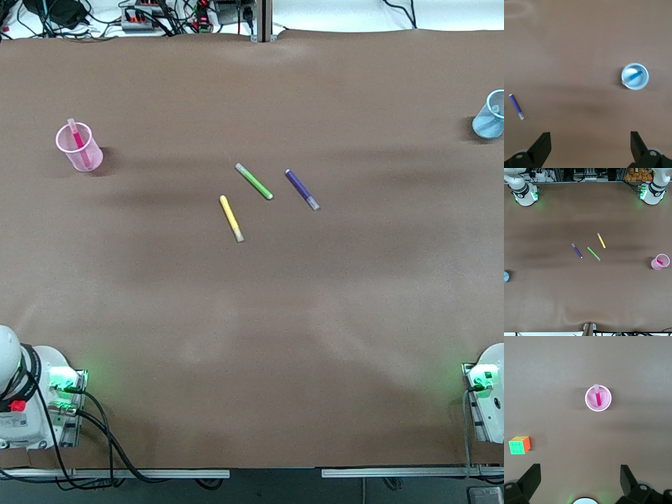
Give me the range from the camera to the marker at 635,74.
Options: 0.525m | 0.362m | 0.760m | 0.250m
0.525m
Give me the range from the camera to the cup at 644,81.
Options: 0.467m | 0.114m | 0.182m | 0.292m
0.467m
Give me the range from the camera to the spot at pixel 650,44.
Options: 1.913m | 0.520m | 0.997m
0.520m
